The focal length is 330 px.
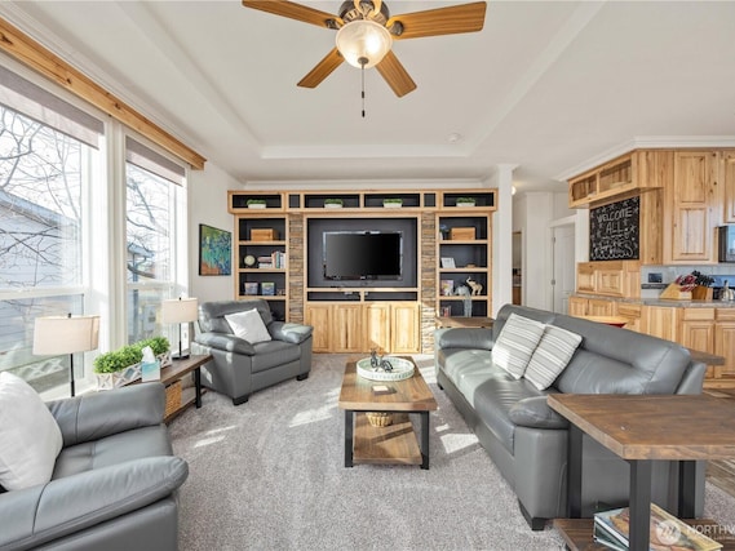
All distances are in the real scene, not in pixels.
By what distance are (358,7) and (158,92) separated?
183cm

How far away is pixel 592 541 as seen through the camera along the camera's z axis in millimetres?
1288

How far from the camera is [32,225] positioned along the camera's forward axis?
80.1 inches

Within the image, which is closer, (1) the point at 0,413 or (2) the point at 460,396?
(1) the point at 0,413

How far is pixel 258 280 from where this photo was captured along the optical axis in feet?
16.7

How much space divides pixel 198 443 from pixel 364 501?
1283 mm

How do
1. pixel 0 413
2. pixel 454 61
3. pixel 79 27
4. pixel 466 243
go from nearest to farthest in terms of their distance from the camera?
1. pixel 0 413
2. pixel 79 27
3. pixel 454 61
4. pixel 466 243

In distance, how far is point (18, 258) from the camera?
1.94m

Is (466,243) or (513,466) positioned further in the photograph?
(466,243)

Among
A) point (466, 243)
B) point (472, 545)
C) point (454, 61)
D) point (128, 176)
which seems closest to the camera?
point (472, 545)

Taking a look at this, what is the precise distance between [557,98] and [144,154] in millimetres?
3589

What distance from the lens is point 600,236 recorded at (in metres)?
4.43

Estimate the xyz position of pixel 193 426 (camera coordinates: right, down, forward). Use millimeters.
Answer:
(-1343, 1162, 2483)

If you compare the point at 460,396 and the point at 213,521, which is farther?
the point at 460,396

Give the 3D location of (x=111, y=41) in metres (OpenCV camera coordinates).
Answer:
(-1.55, -1.41, 1.95)

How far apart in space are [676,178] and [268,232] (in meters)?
4.99

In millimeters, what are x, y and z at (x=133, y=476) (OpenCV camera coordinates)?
(-738, 636, 1016)

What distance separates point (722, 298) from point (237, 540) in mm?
4968

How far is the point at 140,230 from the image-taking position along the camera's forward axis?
118 inches

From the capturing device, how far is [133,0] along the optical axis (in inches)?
68.8

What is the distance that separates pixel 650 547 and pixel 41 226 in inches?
138

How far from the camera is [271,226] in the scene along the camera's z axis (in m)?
5.02

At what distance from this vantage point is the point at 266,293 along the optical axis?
4881mm
